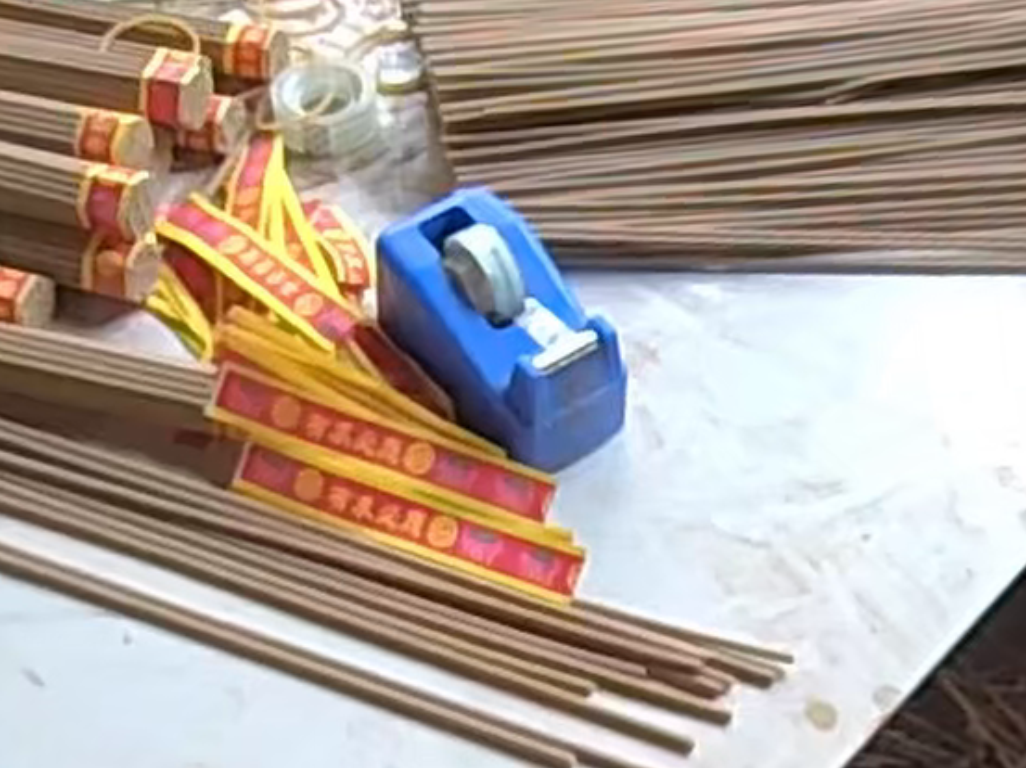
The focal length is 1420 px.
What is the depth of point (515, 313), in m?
0.49
